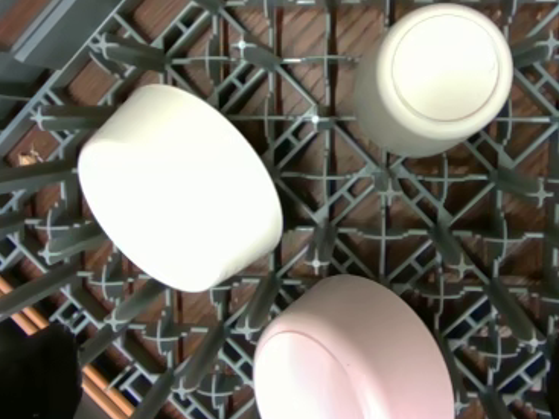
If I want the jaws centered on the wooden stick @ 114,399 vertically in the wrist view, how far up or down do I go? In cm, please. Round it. 22 down
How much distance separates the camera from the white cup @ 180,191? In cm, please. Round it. 23
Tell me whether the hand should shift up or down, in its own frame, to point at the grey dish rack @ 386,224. down
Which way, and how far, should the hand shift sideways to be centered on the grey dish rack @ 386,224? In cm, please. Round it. 5 to the right
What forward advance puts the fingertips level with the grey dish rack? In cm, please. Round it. 22
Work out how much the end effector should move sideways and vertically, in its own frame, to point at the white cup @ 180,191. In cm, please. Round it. 6 to the left, 3 down
